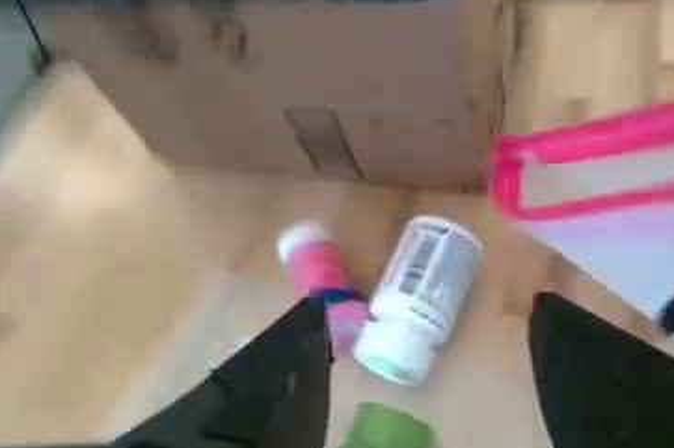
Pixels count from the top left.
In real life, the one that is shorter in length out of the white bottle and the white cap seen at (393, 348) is the white cap.
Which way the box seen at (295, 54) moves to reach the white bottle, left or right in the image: right.
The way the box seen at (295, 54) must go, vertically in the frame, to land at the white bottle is down.
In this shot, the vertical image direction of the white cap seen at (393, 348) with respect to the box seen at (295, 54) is down.
